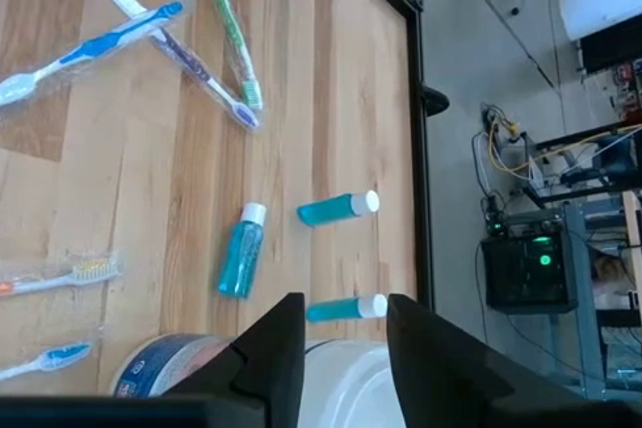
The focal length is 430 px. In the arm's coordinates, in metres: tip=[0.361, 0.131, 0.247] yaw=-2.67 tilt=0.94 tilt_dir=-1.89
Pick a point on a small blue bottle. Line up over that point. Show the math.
Small blue bottle: at (248, 231)
Where the gripper would land: (53, 329)
Error right in the image ≈ 0.148 m
Error up in the image ≈ 0.094 m
Image right, in the arm's axes = (cos(yaw), sin(yaw)) = (cos(-2.67), sin(-2.67)) = (-0.891, -0.454)
Image up, in the arm's axes = (-sin(yaw), cos(yaw)) = (0.454, -0.891)
Move = error right · image right + error up · image up = 0.148 · (-0.891, -0.454) + 0.094 · (0.454, -0.891) = (-0.089, -0.151) m
New position = tip + move = (0.361, 0.131) + (-0.089, -0.151) = (0.272, -0.020) m
Length of the move = √((-0.089)² + (-0.151)²) = 0.175 m
Lined up already (within 0.02 m)? 0.175 ≥ 0.02, so no
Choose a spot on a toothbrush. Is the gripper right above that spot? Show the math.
Toothbrush: at (62, 356)
Where the gripper would land: (53, 329)
Error right in the image ≈ 0.006 m
Error up in the image ≈ -0.017 m
Image right, in the arm's axes = (cos(yaw), sin(yaw)) = (cos(-2.67), sin(-2.67)) = (-0.891, -0.454)
Image up, in the arm's axes = (-sin(yaw), cos(yaw)) = (0.454, -0.891)
Move = error right · image right + error up · image up = 0.006 · (-0.891, -0.454) + (-0.017) · (0.454, -0.891) = (-0.013, 0.012) m
New position = tip + move = (0.361, 0.131) + (-0.013, 0.012) = (0.348, 0.143) m
Length of the move = √((-0.013)² + 0.012²) = 0.018 m
Lined up (within 0.02 m)? 0.018 < 0.02, so yes
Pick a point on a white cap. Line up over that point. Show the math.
White cap: at (365, 201)
Where the gripper would land: (53, 329)
Error right in the image ≈ 0.239 m
Error up in the image ≈ 0.130 m
Image right, in the arm's axes = (cos(yaw), sin(yaw)) = (cos(-2.67), sin(-2.67)) = (-0.891, -0.454)
Image up, in the arm's axes = (-sin(yaw), cos(yaw)) = (0.454, -0.891)
Move = error right · image right + error up · image up = 0.239 · (-0.891, -0.454) + 0.130 · (0.454, -0.891) = (-0.154, -0.224) m
New position = tip + move = (0.361, 0.131) + (-0.154, -0.224) = (0.207, -0.093) m
Length of the move = √((-0.154)² + (-0.224)²) = 0.272 m
Lined up already (within 0.02 m)? 0.272 ≥ 0.02, so no
